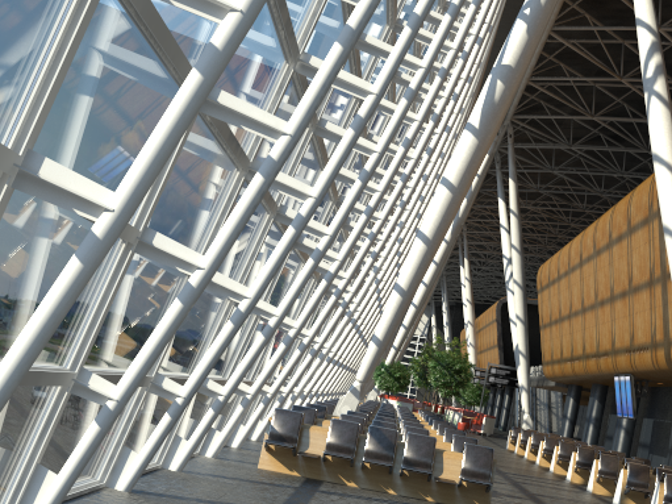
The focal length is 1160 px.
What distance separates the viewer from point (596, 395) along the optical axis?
44.3 meters

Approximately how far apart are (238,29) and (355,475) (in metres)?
11.0

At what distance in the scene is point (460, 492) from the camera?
15783 millimetres

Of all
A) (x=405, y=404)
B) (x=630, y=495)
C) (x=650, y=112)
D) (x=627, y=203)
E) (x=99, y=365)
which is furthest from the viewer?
(x=405, y=404)

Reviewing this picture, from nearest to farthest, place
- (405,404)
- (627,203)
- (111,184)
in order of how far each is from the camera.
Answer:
(111,184), (627,203), (405,404)

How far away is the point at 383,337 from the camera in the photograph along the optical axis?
77.3 ft

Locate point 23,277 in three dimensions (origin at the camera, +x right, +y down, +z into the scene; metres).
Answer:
(-1.79, 0.14, 6.61)

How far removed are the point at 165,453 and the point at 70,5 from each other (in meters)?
8.59

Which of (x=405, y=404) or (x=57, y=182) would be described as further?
(x=405, y=404)

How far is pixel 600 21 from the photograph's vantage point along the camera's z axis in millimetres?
47148

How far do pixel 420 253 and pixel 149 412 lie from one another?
1204cm

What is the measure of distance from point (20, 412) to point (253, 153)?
429 cm

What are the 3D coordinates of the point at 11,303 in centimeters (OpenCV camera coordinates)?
(-186, 29, 659)

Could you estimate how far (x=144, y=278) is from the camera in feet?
30.6

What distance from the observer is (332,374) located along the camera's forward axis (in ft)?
106

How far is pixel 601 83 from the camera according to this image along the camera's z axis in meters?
54.8

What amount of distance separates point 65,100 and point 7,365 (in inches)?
57.9

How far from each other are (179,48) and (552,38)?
43.8 m

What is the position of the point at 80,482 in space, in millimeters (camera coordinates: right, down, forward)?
(-2292, 2060, 10201)

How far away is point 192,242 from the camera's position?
34.5 ft

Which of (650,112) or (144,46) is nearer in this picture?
(144,46)

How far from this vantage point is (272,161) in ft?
27.4

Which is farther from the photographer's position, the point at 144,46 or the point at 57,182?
the point at 144,46
